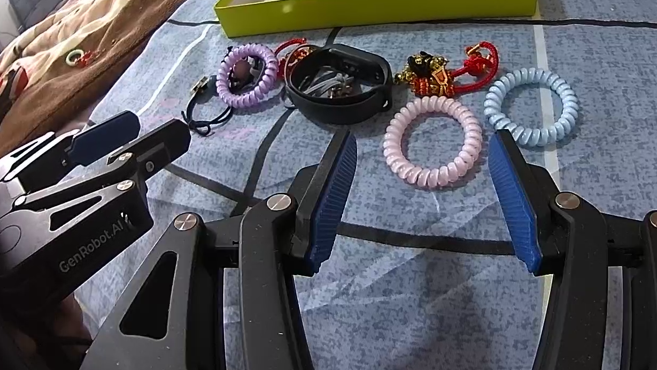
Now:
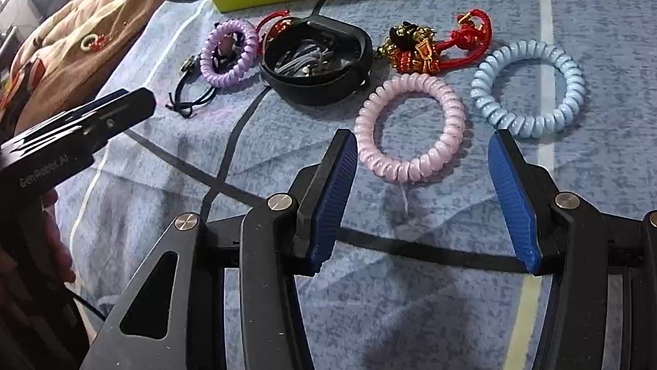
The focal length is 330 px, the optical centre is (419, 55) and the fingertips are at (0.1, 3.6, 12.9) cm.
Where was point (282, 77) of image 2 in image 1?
[313, 98]
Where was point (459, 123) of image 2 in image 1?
[478, 135]
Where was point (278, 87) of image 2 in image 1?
[306, 108]
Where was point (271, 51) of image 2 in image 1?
[295, 75]
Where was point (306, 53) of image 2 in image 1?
[329, 77]
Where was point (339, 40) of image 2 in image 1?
[361, 67]
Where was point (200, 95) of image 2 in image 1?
[216, 114]
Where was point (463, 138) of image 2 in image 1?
[481, 148]
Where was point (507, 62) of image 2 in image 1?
[511, 86]
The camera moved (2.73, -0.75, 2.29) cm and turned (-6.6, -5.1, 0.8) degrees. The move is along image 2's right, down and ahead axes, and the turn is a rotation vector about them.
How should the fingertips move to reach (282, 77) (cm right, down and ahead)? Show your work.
In image 1: (313, 98)
Lens distortion: small
With the camera's turn undone = (313, 98) rotated by (6.6, 5.1, -0.8) degrees = (346, 60)
Disparity in x = 346 − 282 = 64 px
Pixels from centre = 346 − 419 = -73 px
Depth = (focal length × move right − pixels from centre × move ahead) / disparity = (330 × 2.73 − (-73) × 2.29) / 64 = (900.9 − (-167.17)) / 64 = 1068.07 / 64 = 16.7 cm
Right of the camera ≈ -7.4 cm
Down from the camera ≈ 1.2 cm
From the fingertips = (right, down, depth) − fingertips = (-7.4, 1.2, 16.7) − (0.1, 3.6, 12.9) = (-7.5, -2.4, 3.8) cm
Between the fingers? no
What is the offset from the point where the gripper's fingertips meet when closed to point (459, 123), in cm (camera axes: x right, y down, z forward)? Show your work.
In image 1: (478, 135)
Lens distortion: small
With the camera's turn undone = (478, 135) rotated by (6.6, 5.1, -0.8) degrees = (508, 96)
Disparity in x = 508 − 459 = 49 px
Pixels from centre = 508 − 419 = 89 px
Depth = (focal length × move right − pixels from centre × move ahead) / disparity = (330 × 2.73 − 89 × 2.29) / 49 = (900.9 − 203.81) / 49 = 697.09 / 49 = 14.2 cm
Right of the camera = (x − centre x) × depth / focal length = (459 − 419) × 14.2 / 330 = 1.7 cm
Down from the camera = (y − centre y) × depth / focal length = (123 − 55) × 14.2 / 330 = 2.9 cm
From the fingertips = (right, down, depth) − fingertips = (1.7, 2.9, 14.2) − (0.1, 3.6, 12.9) = (1.6, -0.7, 1.3) cm
Between the fingers? maybe
